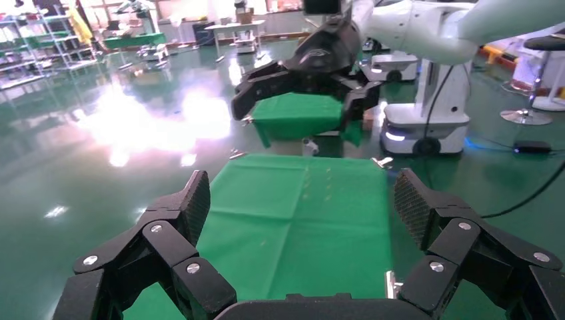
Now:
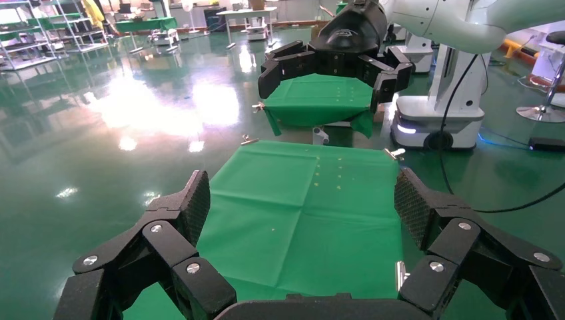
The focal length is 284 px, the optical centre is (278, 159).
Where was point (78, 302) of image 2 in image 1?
on the gripper
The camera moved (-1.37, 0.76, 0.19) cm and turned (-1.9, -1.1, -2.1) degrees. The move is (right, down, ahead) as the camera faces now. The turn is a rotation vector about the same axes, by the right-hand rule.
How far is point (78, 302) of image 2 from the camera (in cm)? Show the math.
Match in image 1: it moves with the camera, so can't triangulate
Depth by eye ≈ 7.8 cm
